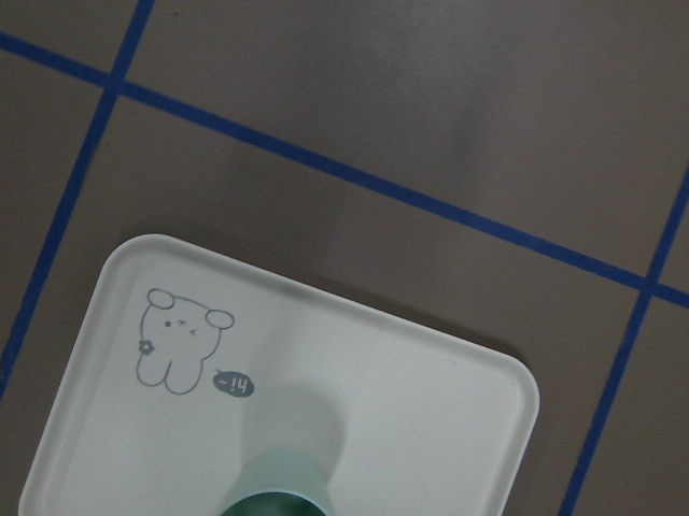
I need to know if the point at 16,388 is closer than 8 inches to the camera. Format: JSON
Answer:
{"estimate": false}
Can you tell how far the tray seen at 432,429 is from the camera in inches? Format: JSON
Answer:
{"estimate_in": 13.8}
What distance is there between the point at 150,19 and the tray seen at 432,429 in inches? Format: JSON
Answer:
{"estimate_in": 13.4}
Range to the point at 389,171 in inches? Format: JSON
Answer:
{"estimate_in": 13.6}
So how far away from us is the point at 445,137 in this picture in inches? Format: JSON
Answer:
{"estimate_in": 13.7}
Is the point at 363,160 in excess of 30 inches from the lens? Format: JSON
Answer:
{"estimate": false}
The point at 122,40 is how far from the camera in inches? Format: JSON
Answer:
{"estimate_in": 13.0}
